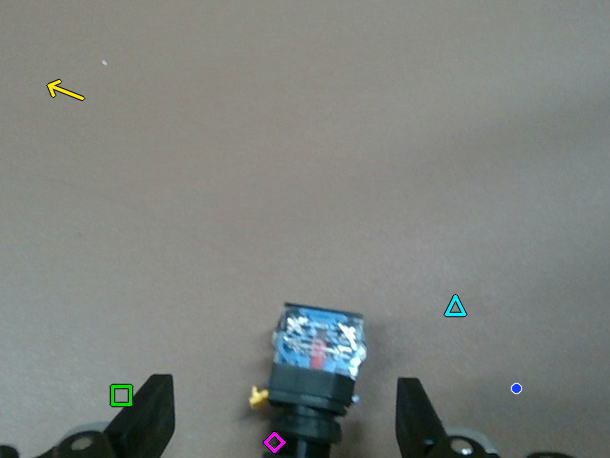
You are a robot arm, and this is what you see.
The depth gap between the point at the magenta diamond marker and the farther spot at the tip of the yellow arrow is 74 millimetres.
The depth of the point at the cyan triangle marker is 206 millimetres.
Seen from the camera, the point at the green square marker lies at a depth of 191 millimetres.
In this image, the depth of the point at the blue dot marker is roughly 191 millimetres.
